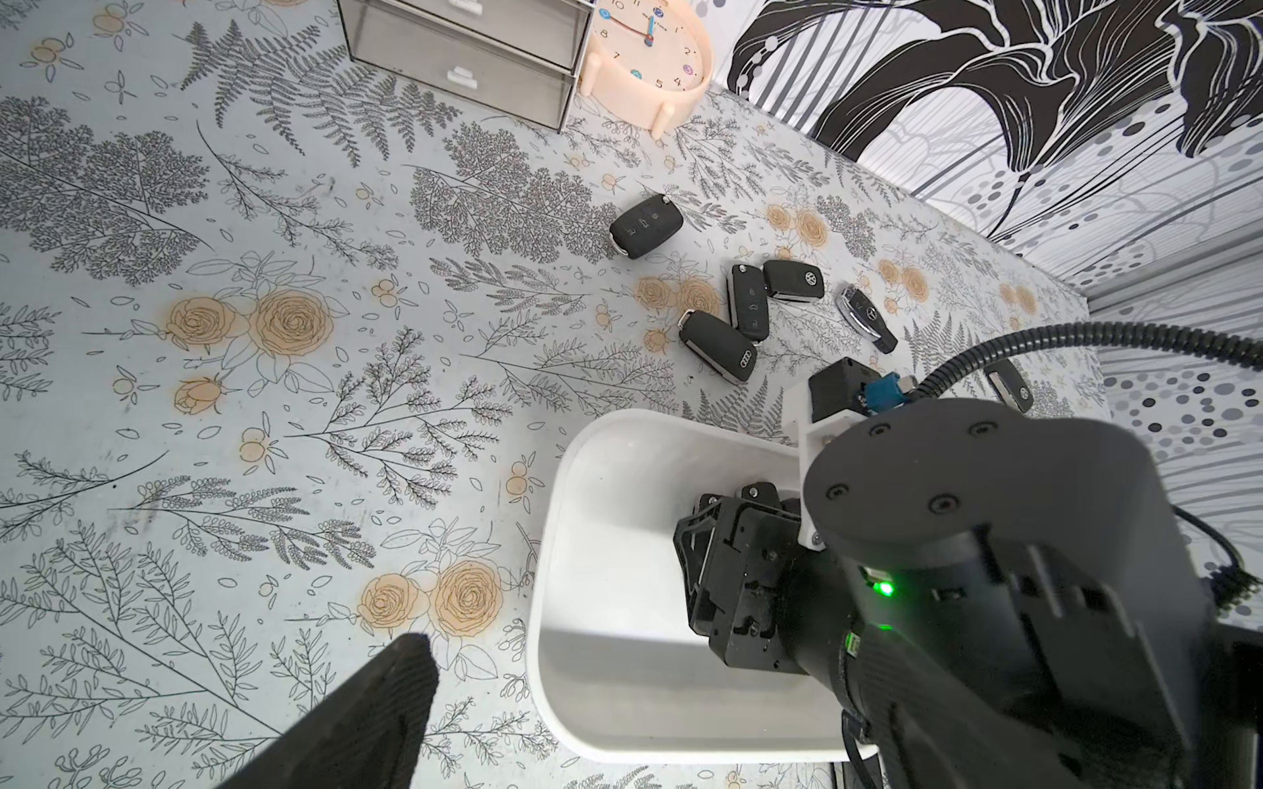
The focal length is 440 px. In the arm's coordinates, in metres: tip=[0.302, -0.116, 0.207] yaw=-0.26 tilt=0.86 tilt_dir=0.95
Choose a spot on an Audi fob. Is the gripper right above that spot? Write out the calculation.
Audi fob: pixel (747, 291)
Where the gripper would land: (532, 596)
Gap right in the image ≈ 0.175 m
Gap up in the image ≈ 0.218 m
Image right, in the arm's axes = (cos(yaw), sin(yaw)) = (cos(-0.26), sin(-0.26)) = (0.966, -0.257)
Image up, in the arm's axes = (-sin(yaw), cos(yaw)) = (0.257, 0.966)
Move = gap right × image right + gap up × image up = 0.175 × (0.966, -0.257) + 0.218 × (0.257, 0.966) = (0.225, 0.166) m
Goal = tip + move = (0.302, -0.116) + (0.225, 0.166) = (0.527, 0.050) m
Length of the move = √(0.225² + 0.166²) = 0.280 m
Lined up (within 0.02 m)? 0.280 ≥ 0.02, so no
